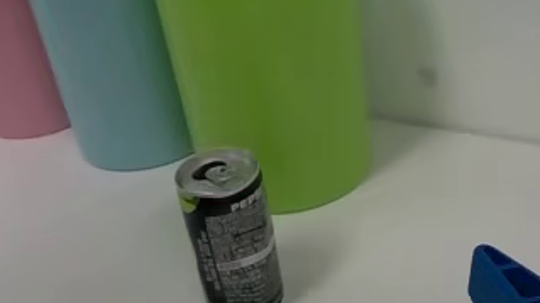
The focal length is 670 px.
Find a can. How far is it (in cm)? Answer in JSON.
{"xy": [229, 237], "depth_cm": 39.3}
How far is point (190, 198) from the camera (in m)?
0.389
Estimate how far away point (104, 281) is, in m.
0.492
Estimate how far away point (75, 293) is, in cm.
48.6
